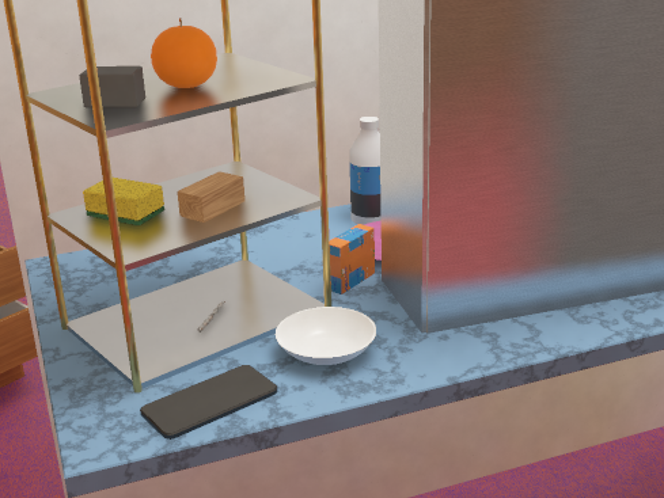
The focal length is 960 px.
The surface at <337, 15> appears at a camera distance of 1.8 metres.
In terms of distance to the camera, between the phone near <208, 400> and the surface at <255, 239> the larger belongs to the surface at <255, 239>.
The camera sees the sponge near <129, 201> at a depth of 1.2 metres.
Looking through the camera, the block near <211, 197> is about 1.2 metres away.
